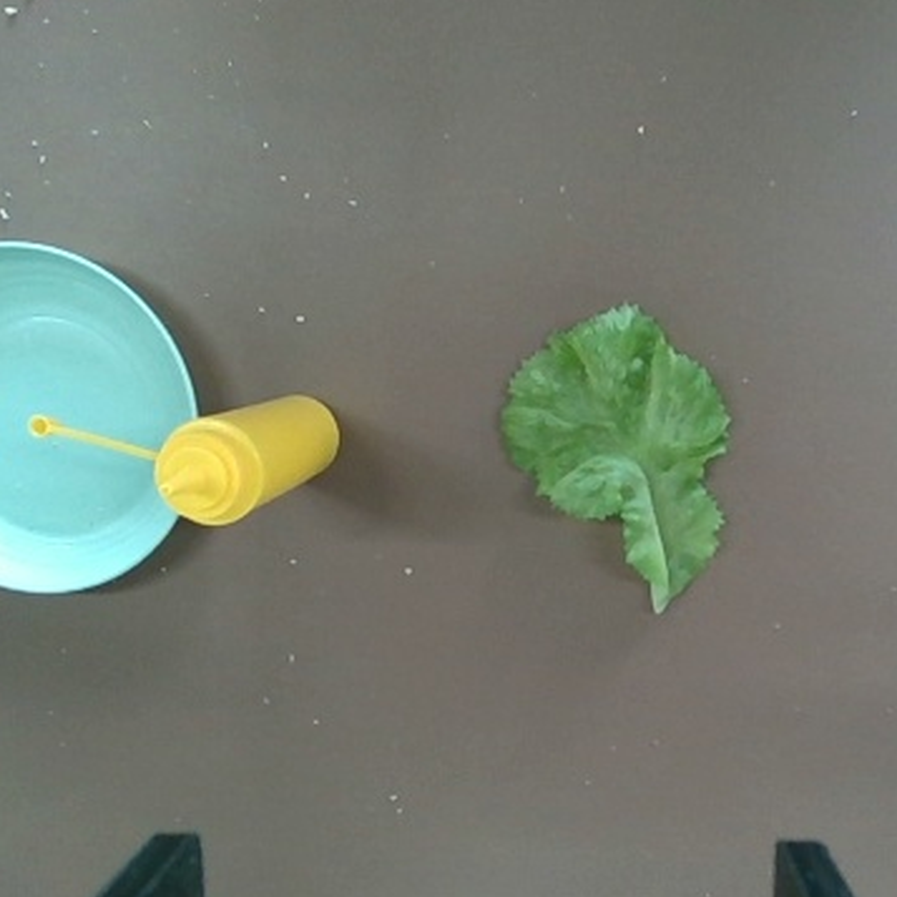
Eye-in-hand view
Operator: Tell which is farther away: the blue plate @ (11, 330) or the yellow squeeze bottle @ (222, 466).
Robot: The blue plate is farther.
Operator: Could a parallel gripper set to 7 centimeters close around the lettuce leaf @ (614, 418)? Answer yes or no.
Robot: no
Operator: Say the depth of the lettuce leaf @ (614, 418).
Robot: Looks like 21.4 inches.
